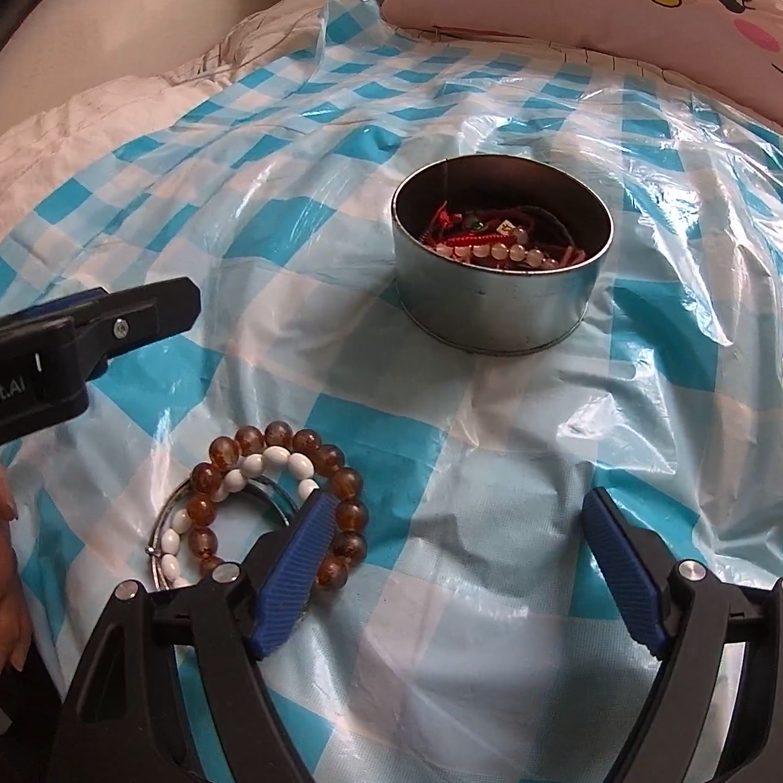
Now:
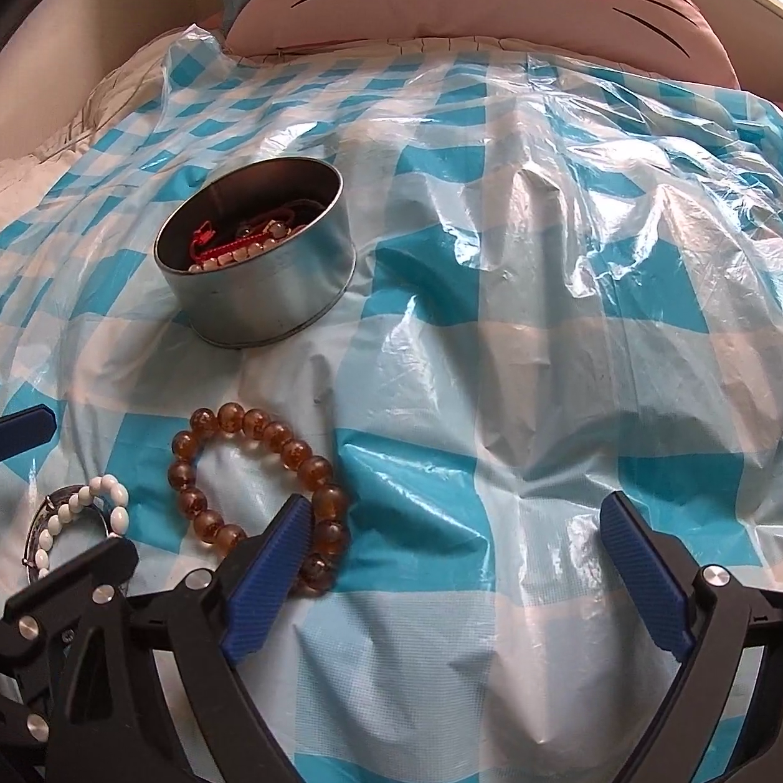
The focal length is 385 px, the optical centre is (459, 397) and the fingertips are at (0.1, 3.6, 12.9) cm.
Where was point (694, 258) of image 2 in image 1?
out of view
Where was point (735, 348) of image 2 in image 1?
out of view
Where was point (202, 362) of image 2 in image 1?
[425, 357]
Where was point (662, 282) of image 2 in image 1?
out of view
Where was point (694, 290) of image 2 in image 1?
out of view
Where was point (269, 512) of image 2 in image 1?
[519, 536]
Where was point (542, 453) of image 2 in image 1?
[738, 519]
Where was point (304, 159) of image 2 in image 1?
[550, 167]
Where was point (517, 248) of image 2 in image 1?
[742, 327]
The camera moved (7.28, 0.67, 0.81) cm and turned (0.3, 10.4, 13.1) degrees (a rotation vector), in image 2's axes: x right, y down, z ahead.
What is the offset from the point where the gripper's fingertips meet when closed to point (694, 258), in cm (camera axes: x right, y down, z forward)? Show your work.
Match in image 1: out of view, so can't triangulate
Estimated depth ≈ 16.2 cm
Right of the camera ≈ 12.2 cm
Down from the camera ≈ -7.2 cm
From the fingertips = (right, down, depth) - fingertips = (12.2, -7.2, 16.2) - (0.1, 3.6, 12.9) = (12.1, -10.8, 3.3) cm
Between the fingers? no
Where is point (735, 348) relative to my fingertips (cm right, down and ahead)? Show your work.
Match in image 1: out of view, so can't triangulate
Estimated depth ≈ 13.8 cm
Right of the camera ≈ 12.3 cm
Down from the camera ≈ -2.2 cm
From the fingertips = (right, down, depth) - fingertips = (12.3, -2.2, 13.8) - (0.1, 3.6, 12.9) = (12.2, -5.8, 0.9) cm
Between the fingers? no
